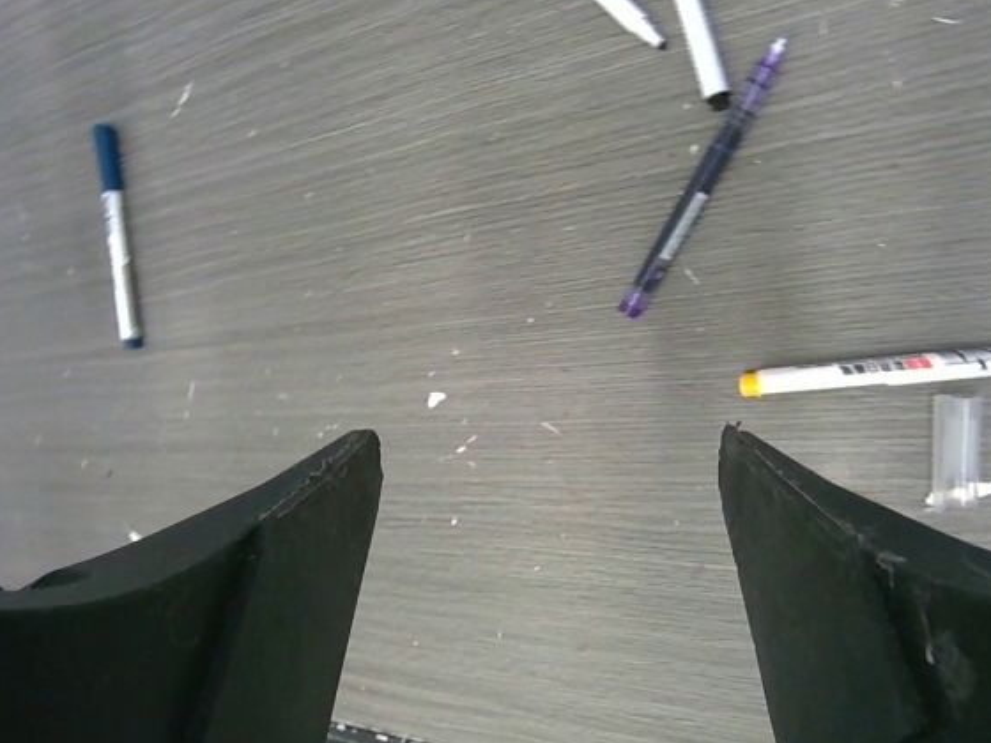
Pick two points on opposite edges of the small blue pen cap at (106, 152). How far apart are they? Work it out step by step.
True size ≈ 4.1 cm
Endpoints: (103, 123), (111, 190)
Size in the image = √((111 - 103)² + (190 - 123)²) = 67 px
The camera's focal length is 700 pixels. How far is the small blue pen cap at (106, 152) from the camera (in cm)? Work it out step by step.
Depth = focal length × true size / size in the image = 700 × 4.1 / 67 = 42.8 cm
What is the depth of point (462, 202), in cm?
33.0
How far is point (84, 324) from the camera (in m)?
0.471
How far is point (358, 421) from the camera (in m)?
0.373
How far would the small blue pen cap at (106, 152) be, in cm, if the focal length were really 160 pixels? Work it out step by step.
Depth = focal length × true size / size in the image = 160 × 4.1 / 67 = 9.8 cm
